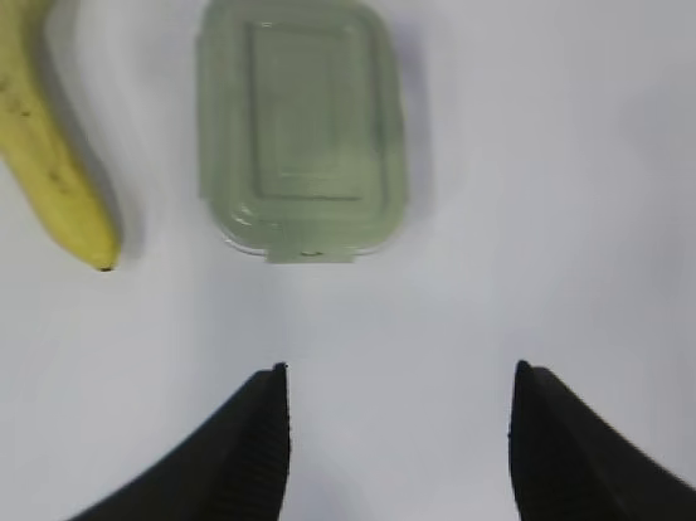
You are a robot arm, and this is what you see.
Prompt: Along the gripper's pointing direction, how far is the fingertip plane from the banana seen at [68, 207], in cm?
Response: 20.1 cm

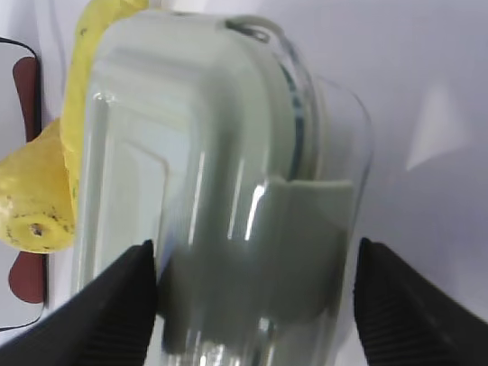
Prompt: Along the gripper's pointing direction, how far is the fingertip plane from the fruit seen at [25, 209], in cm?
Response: 12.4 cm

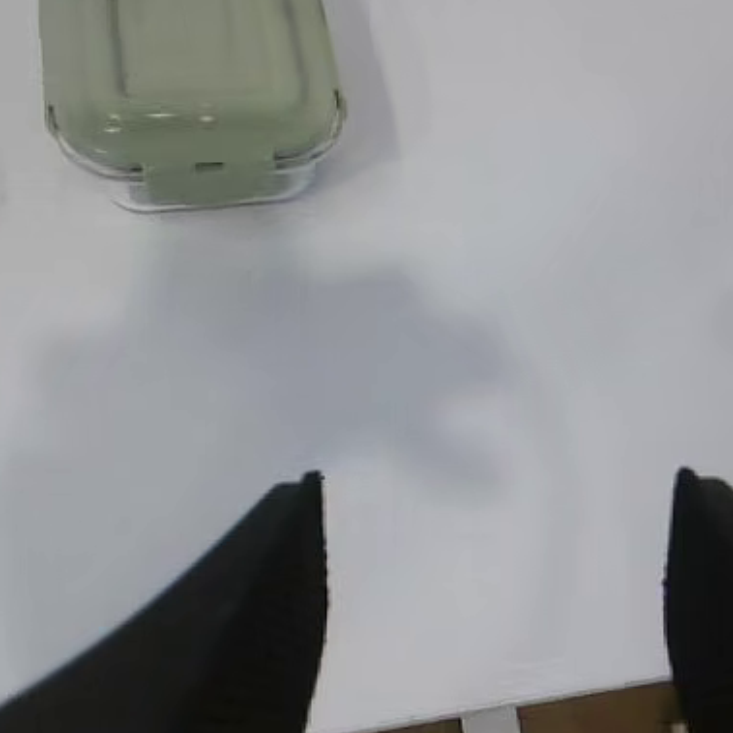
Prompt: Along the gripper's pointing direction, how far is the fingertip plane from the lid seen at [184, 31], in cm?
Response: 27.8 cm

